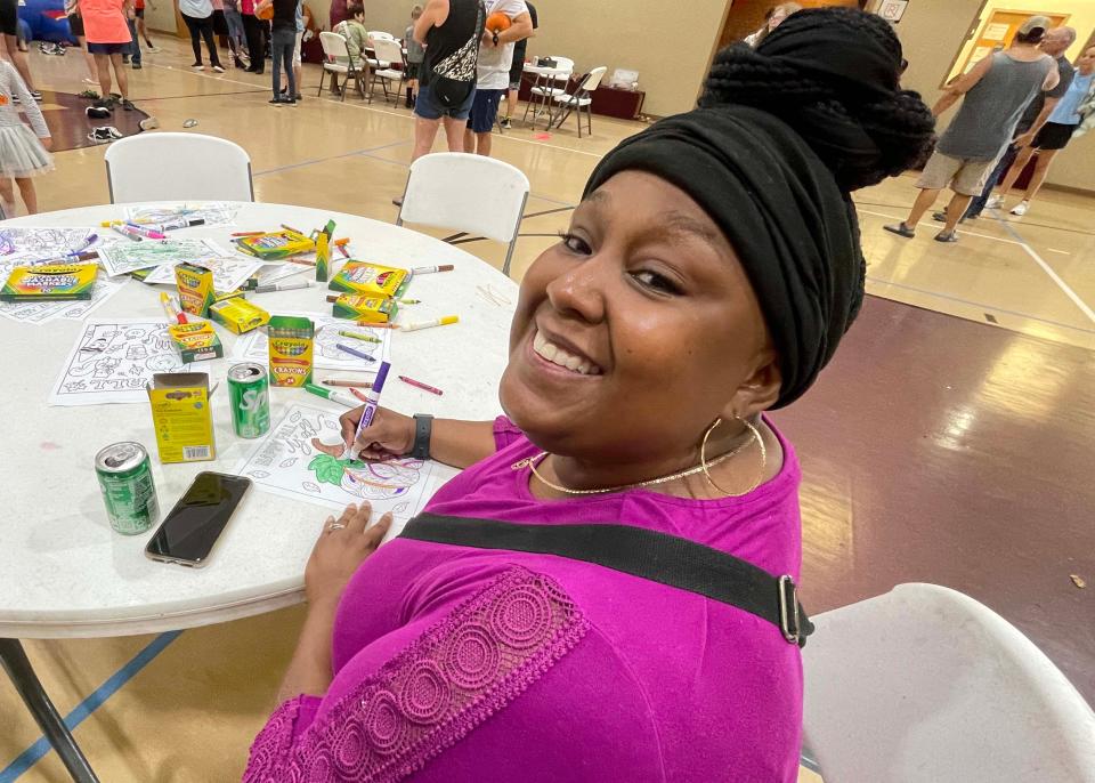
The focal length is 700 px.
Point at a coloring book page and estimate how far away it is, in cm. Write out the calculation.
Location: (332, 474)
Edges: (254, 446), (430, 494)
Size in pixels = √((430 - 254)² + (494 - 446)²) = 182 px
Actual size ≈ 20.6 cm
Depth = focal length · actual size / size in pixels = 700 · 20.6 / 182 = 79.2 cm
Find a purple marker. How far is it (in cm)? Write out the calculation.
Location: (371, 403)
Edges: (351, 455), (387, 362)
Size in pixels = √((387 - 351)² + (455 - 362)²) = 100 px
Actual size ≈ 11.7 cm
Depth = focal length · actual size / size in pixels = 700 · 11.7 / 100 = 81.9 cm
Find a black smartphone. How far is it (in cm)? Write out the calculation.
Location: (197, 519)
Edges: (162, 560), (235, 476)
Size in pixels = √((235 - 162)² + (560 - 476)²) = 111 px
Actual size ≈ 11.0 cm
Depth = focal length · actual size / size in pixels = 700 · 11.0 / 111 = 69.4 cm
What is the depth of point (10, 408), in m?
0.79
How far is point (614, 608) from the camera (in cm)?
43.5
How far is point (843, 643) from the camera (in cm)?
69.3
